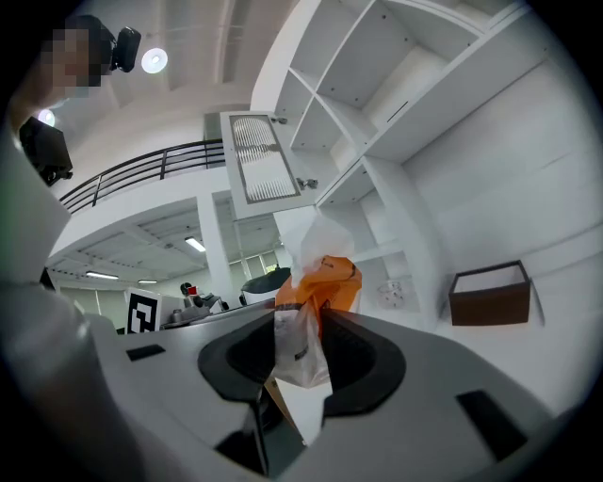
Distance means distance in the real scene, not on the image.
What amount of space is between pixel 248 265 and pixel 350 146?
4364 millimetres

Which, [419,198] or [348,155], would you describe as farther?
[348,155]

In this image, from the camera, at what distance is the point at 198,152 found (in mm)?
2030

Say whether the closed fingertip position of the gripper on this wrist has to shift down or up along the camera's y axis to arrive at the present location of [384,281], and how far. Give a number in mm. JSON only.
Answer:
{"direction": "down", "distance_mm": 138}

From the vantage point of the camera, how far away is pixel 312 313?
0.098 metres

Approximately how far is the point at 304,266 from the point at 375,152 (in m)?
0.379

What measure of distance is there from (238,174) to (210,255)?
4.749 feet

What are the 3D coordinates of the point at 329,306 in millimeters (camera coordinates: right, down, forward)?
(21, 53, 106)

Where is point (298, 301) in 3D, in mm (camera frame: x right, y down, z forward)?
(-3, 44, 96)

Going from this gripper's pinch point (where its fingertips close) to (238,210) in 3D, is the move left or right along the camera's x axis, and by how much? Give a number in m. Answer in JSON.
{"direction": "left", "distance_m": 0.208}

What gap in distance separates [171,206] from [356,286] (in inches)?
98.04

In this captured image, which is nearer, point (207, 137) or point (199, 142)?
point (199, 142)

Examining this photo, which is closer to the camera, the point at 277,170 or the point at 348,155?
the point at 277,170

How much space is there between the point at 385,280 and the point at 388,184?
1.494ft

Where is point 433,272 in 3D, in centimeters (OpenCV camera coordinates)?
(36.5, 9.2, 30.9)

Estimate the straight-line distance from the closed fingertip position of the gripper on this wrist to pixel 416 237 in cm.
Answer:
36.9

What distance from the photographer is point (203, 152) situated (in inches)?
81.75

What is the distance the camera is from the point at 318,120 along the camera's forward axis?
49.9 centimetres

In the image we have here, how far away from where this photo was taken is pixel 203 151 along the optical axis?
208.0 cm

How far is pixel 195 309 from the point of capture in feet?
0.492

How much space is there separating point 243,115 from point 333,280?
0.908m

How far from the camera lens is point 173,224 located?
7.382 ft

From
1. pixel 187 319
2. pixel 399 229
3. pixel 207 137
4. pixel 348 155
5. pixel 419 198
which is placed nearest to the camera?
pixel 187 319

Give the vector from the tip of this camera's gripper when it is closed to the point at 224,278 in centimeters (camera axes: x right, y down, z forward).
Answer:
(-91.8, 40.6, 142.4)

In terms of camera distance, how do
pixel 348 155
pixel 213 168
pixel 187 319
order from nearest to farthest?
pixel 187 319
pixel 348 155
pixel 213 168

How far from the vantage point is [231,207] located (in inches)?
97.25

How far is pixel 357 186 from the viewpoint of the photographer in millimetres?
480
